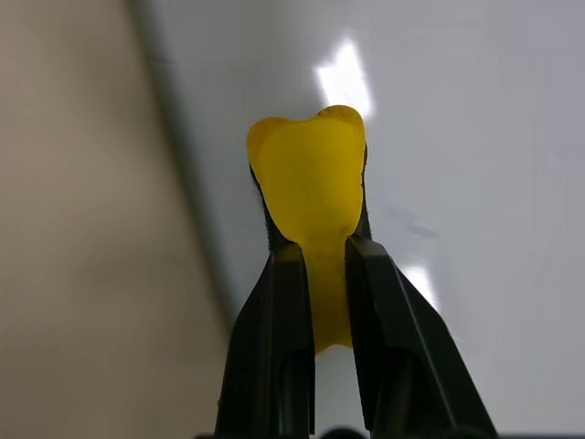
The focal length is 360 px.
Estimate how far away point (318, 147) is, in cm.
9.9
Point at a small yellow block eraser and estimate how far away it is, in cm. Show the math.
Position in the image: (311, 197)
Edge pixels: (302, 120), (343, 345)
Apparent span = sqrt((343 - 302)^2 + (345 - 120)^2) = 229 px
Physical span ≈ 6.2 cm
Distance = focal length * physical span / apparent span = 360 * 6.2 / 229 = 9.7 cm
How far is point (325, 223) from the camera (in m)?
0.10
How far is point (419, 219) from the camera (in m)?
0.14
